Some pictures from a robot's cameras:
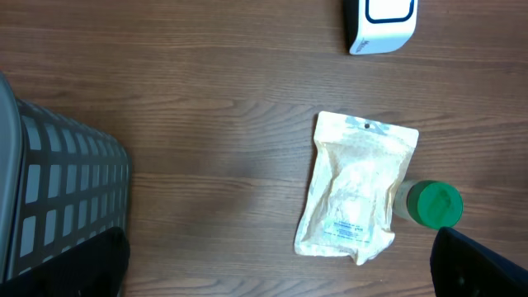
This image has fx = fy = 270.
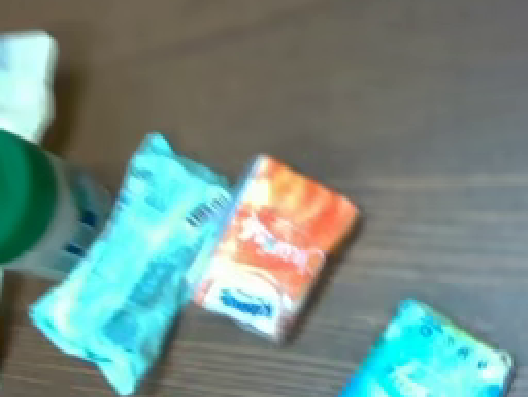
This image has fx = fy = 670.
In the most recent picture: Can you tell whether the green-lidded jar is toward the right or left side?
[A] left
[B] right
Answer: [A] left
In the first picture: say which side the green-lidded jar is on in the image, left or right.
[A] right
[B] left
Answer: [A] right
